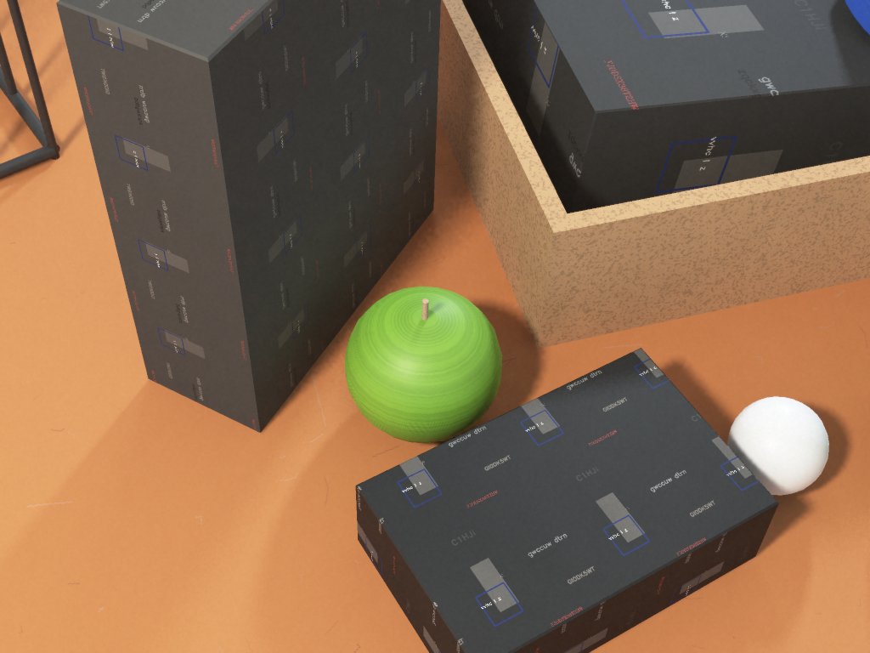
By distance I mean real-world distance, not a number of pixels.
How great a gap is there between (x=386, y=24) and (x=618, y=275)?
147mm

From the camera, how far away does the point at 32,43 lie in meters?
0.701

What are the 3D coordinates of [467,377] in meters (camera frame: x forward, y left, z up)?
(0.499, -0.013, -0.020)

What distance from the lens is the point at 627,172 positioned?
58.8 centimetres

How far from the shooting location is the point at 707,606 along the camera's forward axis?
19.35 inches

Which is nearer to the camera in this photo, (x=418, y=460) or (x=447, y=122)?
(x=418, y=460)

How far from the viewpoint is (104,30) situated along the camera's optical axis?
0.400 metres

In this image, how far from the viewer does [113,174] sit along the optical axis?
17.93 inches

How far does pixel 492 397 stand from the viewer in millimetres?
517

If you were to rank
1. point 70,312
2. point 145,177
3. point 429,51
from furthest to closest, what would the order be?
point 70,312 → point 429,51 → point 145,177

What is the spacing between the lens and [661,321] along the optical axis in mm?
583

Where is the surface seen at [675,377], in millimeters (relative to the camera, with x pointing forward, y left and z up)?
(563, -107, -23)

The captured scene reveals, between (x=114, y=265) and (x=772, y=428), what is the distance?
1.011ft

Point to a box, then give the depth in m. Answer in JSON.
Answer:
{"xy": [563, 517], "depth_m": 0.467}

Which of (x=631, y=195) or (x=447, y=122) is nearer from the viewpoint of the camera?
(x=631, y=195)

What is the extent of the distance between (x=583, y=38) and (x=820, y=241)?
14.2 centimetres

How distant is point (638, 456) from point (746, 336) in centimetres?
12.2

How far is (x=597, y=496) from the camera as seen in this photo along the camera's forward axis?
1.553ft
